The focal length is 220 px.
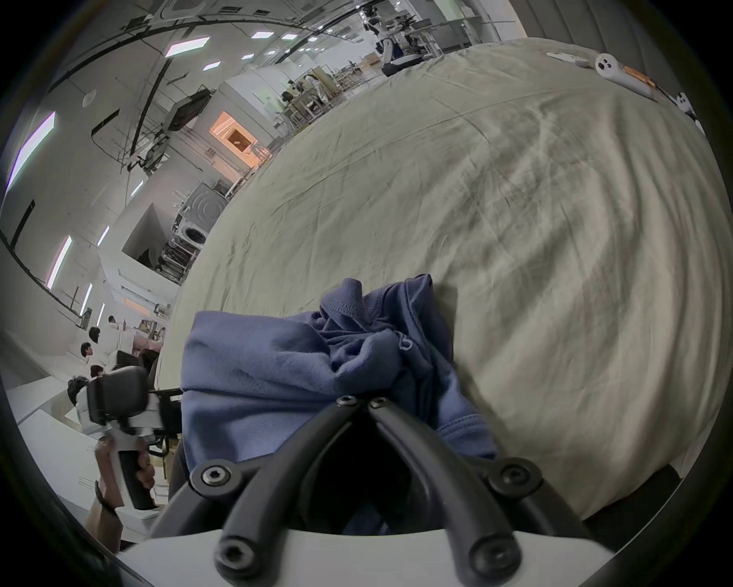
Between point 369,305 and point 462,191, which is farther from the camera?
point 462,191

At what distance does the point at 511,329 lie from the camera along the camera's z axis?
0.088 metres

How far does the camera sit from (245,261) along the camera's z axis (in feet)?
1.060

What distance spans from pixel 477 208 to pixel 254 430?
0.207 m

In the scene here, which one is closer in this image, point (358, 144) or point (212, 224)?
point (358, 144)

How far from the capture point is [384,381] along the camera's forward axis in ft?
0.303

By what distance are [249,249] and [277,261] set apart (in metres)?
0.138

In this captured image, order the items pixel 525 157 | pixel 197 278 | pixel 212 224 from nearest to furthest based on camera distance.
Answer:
pixel 525 157 → pixel 197 278 → pixel 212 224

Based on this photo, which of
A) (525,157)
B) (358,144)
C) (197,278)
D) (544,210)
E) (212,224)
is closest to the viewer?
(544,210)

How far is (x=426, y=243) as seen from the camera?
0.456ft

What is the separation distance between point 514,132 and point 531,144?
2.8cm

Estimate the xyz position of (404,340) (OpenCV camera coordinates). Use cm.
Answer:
(1.7, 2.2, 9.7)

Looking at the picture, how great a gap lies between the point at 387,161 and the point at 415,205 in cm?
9.8

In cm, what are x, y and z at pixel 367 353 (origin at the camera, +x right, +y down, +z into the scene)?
(0.0, 2.5, 9.0)

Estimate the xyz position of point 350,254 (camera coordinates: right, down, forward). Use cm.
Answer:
(-1.3, -3.2, 17.7)

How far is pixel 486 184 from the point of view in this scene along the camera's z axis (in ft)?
0.431

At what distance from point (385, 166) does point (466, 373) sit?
217 mm

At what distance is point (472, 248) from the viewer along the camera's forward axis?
11.8cm

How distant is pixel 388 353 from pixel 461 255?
0.074m

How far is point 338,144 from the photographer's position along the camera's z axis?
1.134 feet

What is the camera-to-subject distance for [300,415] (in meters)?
0.107

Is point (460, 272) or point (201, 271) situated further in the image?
point (201, 271)

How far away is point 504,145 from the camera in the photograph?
13.6 centimetres
